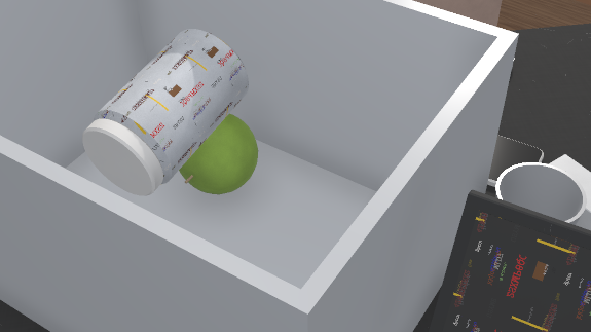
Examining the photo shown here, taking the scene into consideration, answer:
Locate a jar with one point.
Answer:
(165, 112)

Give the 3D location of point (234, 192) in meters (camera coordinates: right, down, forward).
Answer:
(-0.060, 0.026, 0.788)

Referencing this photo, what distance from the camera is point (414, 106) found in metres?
0.689

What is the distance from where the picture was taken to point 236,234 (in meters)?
0.749

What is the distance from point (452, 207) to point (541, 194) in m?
0.131

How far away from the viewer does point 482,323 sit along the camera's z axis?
1.738 feet

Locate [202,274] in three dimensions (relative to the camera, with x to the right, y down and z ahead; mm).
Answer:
(-53, 63, 461)

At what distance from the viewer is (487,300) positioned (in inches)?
20.61

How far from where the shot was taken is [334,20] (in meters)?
0.679

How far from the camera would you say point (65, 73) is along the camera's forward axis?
30.04 inches

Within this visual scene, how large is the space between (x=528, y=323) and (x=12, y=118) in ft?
1.579

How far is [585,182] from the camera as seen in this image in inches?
29.73

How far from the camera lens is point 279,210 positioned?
77.0 cm
